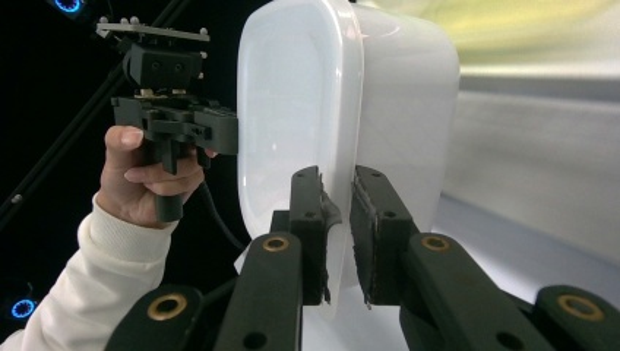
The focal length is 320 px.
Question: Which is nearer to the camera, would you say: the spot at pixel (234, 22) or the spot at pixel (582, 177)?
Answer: That's the spot at pixel (582, 177).

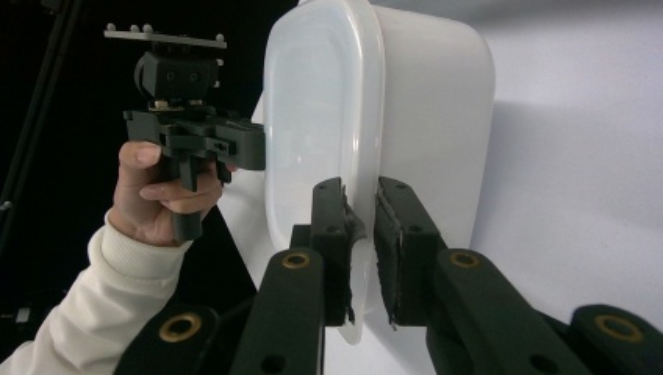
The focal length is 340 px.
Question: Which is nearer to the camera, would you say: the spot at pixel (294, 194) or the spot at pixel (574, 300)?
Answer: That's the spot at pixel (574, 300).

